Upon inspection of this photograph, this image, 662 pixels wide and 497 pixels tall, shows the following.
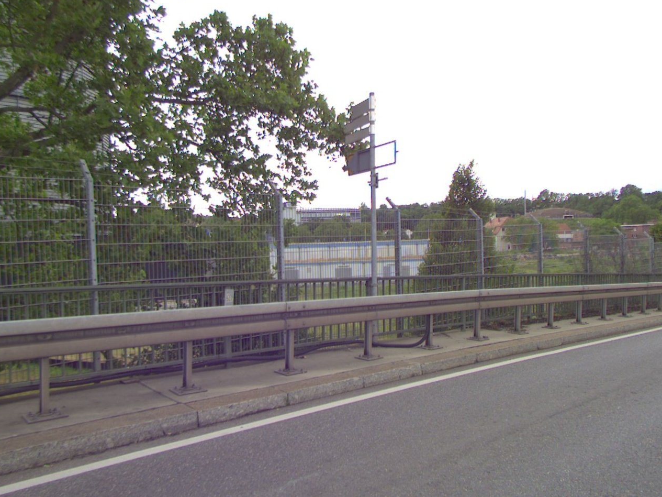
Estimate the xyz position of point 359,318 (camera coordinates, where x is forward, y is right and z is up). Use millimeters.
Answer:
(6601, 349, -855)

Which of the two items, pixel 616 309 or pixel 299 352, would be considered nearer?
pixel 616 309

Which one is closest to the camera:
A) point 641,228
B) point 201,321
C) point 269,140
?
point 201,321

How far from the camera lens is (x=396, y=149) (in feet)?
24.1

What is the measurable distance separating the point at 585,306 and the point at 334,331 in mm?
6573

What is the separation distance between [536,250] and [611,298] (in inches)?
148

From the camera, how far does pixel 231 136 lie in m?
9.99

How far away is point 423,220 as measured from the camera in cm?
920

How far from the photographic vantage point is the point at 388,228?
862 centimetres

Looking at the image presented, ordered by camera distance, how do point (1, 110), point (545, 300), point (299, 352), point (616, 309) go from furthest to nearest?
1. point (299, 352)
2. point (616, 309)
3. point (545, 300)
4. point (1, 110)

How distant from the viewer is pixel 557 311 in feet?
40.6

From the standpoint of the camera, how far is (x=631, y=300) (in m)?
14.9

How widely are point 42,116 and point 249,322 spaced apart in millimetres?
5307

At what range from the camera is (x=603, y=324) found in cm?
1091

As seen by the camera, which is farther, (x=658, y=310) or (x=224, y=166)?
(x=658, y=310)

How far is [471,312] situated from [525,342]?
1.36 metres

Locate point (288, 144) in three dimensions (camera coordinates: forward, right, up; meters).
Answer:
(12.55, -1.03, 2.42)

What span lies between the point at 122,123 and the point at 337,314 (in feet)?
13.7

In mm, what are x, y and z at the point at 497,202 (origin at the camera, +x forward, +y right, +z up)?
(14360, 4502, 1199)

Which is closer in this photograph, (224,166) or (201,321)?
(201,321)

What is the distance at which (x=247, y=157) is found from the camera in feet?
32.1

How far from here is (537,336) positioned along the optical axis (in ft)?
29.6

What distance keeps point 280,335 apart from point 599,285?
7433 millimetres
